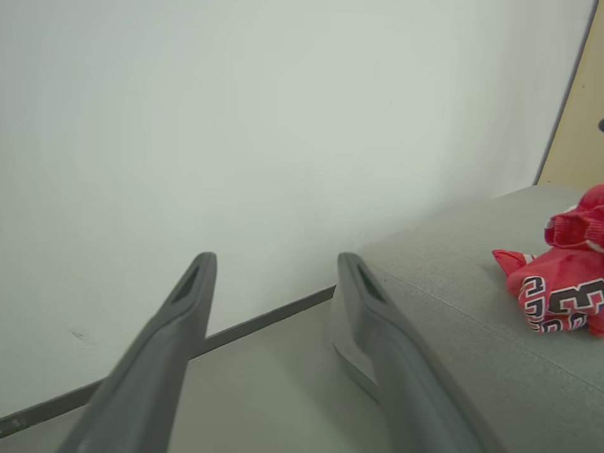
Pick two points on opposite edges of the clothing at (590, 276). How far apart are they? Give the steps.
Real size: about 18.8 cm
Opposite edges: (585, 193), (594, 333)
Size in the image = sqrt((594 - 585)^2 + (333 - 193)^2) = 140 px
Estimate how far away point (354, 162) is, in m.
0.908
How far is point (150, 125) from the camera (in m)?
0.572
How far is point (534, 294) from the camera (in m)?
0.372
